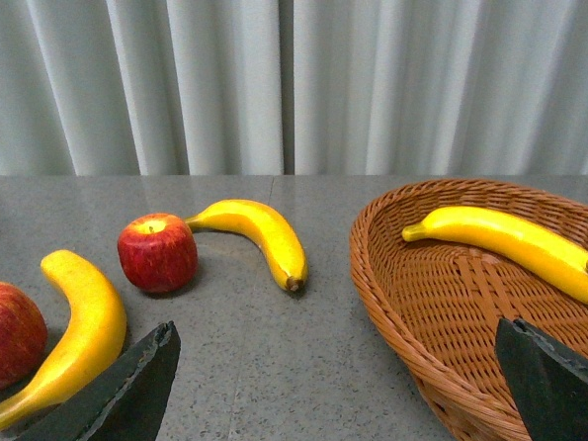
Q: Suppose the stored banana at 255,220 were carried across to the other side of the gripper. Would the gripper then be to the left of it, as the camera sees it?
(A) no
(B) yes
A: B
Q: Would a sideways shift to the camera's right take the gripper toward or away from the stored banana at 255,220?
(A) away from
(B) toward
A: A
